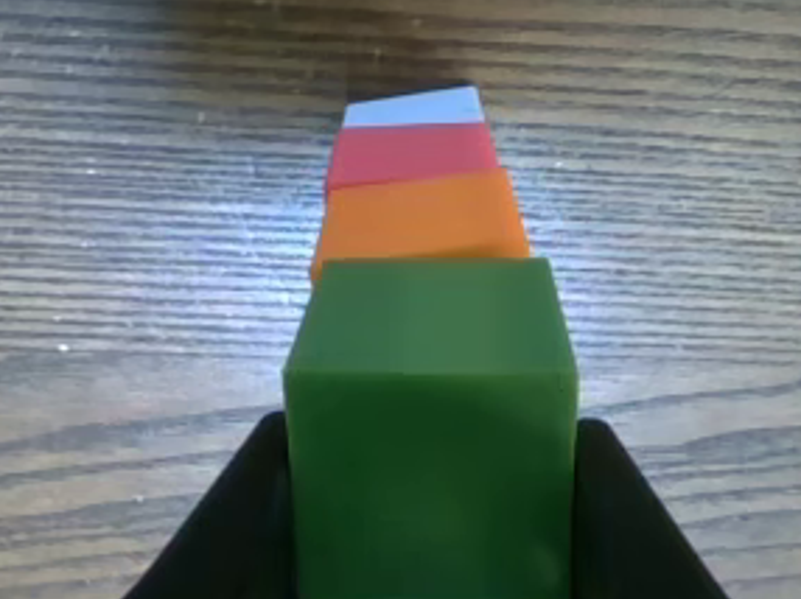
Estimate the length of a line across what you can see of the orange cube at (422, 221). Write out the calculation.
Real size ≈ 2.4 cm
Opposite edges: (324, 232), (516, 212)
Size in pixels = √((516 - 324)² + (232 - 212)²) = 193 px
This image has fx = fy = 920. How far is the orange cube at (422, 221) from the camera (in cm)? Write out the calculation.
Distance = focal length · real size / size in pixels = 920 · 2.4 / 193 = 11.4 cm
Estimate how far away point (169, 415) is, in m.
0.204
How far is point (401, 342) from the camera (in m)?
0.084
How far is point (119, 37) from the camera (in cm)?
17.6
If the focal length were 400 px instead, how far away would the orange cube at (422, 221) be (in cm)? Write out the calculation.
Distance = focal length · real size / size in pixels = 400 · 2.4 / 193 = 5.0 cm
